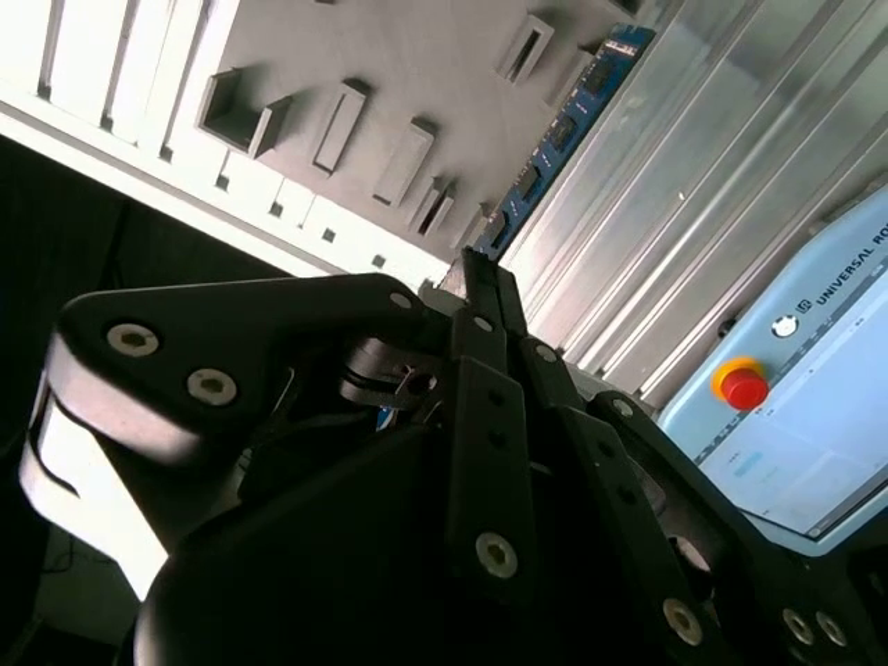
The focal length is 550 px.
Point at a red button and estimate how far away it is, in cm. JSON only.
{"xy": [744, 387], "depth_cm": 37.9}
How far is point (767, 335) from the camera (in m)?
0.38
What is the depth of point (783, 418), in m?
0.42
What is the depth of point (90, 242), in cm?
122.5
